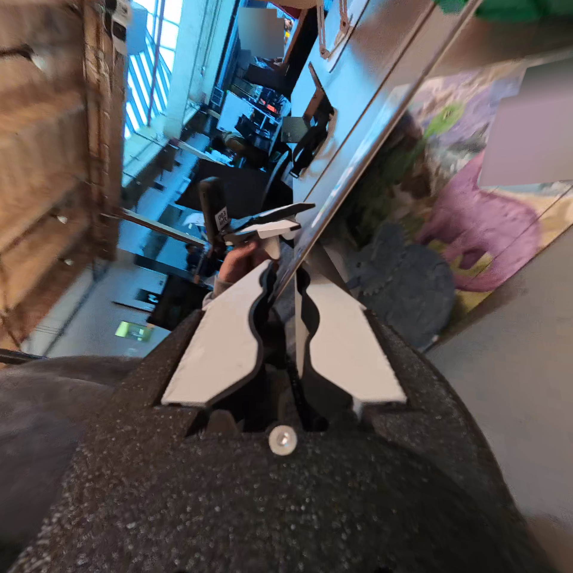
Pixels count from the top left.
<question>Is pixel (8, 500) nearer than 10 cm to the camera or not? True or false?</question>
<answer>False.</answer>
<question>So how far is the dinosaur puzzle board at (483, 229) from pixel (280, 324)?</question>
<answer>30.9 cm.</answer>
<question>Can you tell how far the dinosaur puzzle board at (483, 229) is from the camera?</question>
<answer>15.8 cm.</answer>
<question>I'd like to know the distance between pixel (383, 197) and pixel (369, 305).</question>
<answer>12.3 cm.</answer>
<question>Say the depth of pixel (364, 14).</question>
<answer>58.0 cm.</answer>
